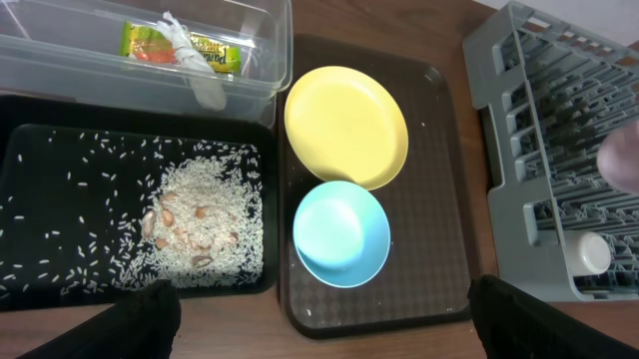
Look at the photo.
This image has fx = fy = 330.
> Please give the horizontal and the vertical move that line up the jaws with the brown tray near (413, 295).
It needs 4.8 inches right and 9.9 inches down.
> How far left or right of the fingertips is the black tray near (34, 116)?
Close to 11.0 inches left.
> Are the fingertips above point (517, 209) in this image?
No.
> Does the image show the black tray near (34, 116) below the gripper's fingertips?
No.
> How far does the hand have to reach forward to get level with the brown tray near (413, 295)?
Around 9.6 inches forward.
